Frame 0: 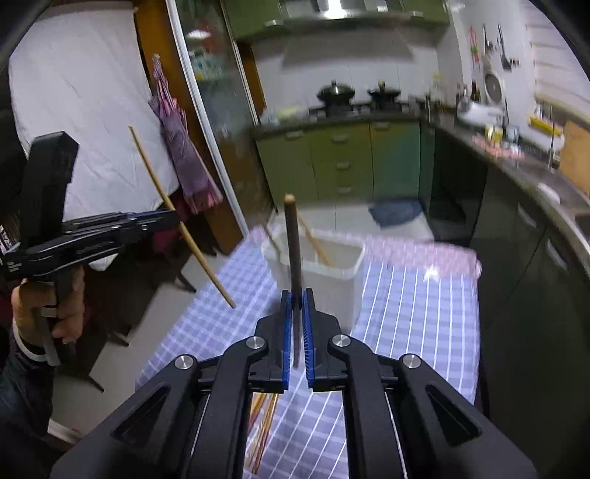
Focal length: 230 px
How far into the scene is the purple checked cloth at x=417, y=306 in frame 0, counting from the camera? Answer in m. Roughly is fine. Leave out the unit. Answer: 0.4
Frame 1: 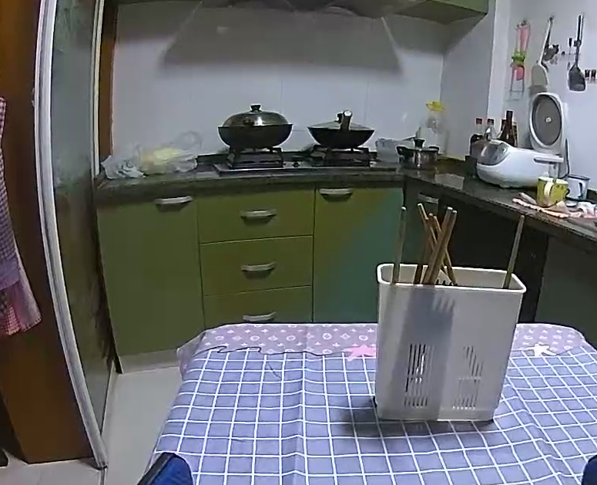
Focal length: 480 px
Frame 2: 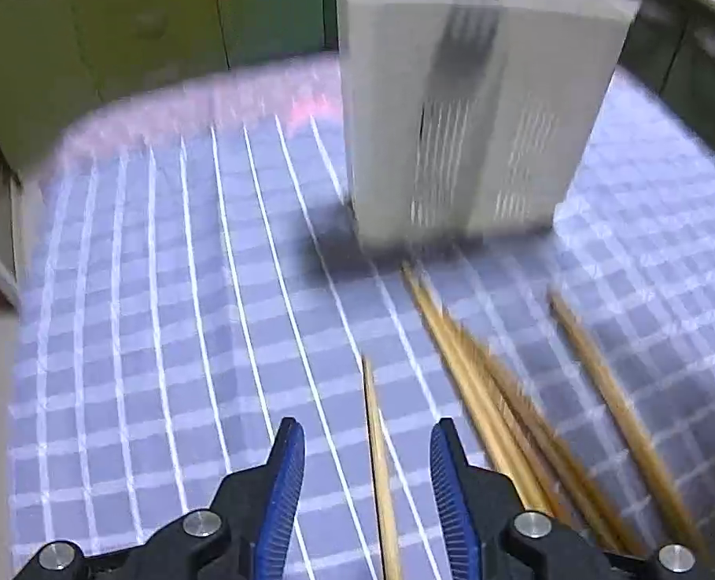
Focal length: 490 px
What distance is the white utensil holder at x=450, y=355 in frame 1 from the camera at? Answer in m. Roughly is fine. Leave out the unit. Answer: 0.4
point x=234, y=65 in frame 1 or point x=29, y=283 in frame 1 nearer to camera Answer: point x=29, y=283 in frame 1
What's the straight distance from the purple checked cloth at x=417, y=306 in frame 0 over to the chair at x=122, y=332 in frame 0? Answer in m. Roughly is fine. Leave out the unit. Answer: 1.9
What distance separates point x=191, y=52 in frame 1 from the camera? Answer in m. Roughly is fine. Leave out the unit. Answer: 2.1
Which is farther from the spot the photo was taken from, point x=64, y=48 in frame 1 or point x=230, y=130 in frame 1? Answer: point x=230, y=130 in frame 1
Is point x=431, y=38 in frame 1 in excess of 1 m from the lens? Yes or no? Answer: Yes.
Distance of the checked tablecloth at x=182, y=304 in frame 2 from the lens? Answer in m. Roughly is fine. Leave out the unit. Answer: 0.3
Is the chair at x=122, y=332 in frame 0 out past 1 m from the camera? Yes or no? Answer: Yes.
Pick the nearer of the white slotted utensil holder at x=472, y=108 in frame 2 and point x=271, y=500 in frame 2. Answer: point x=271, y=500 in frame 2
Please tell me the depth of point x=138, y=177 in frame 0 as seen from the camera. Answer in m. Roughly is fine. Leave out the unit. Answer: 0.9
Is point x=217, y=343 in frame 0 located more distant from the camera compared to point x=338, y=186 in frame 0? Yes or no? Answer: No.
